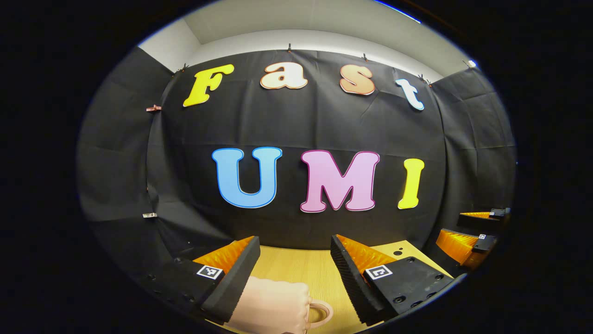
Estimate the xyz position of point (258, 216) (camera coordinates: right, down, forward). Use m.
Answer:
(-0.201, 0.253, 0.684)

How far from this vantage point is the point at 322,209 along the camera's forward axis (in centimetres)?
65.4

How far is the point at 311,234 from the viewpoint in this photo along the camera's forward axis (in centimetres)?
70.1

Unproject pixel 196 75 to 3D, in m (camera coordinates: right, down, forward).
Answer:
(-0.689, -0.724, 0.612)

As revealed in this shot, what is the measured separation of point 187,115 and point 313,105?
2.326ft

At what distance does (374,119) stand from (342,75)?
32.1 centimetres

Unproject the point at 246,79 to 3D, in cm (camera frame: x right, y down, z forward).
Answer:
(-28.5, -55.3, 62.8)

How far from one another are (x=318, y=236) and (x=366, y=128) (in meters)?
0.641

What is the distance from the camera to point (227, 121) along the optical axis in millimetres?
630

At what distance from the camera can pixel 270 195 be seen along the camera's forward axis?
65.0 cm

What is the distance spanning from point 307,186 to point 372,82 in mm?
714

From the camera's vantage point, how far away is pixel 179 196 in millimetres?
674

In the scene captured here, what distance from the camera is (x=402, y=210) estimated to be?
25.19 inches

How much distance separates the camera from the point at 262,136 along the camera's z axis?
640mm

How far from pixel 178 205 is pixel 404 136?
1.328m

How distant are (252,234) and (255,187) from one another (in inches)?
12.92

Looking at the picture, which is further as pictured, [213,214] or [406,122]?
[213,214]

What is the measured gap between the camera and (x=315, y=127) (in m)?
0.628

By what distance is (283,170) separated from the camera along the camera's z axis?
25.37 inches
